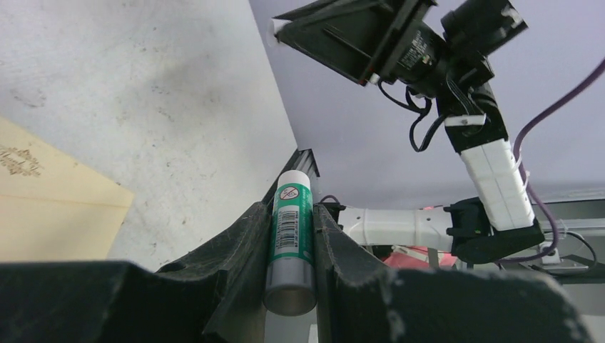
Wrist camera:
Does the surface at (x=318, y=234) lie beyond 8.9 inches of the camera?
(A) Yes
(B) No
(B) No
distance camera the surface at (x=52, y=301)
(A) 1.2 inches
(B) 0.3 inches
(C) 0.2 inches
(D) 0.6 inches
(A) 1.2 inches
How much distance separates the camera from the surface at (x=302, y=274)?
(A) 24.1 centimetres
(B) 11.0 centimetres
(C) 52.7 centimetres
(B) 11.0 centimetres
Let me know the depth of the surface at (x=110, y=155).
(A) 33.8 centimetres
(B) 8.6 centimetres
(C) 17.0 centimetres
(A) 33.8 centimetres
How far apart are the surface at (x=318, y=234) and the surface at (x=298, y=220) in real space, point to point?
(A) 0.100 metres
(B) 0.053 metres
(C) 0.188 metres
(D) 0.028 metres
(D) 0.028 metres
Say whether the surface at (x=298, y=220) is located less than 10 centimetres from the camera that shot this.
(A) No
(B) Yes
(A) No
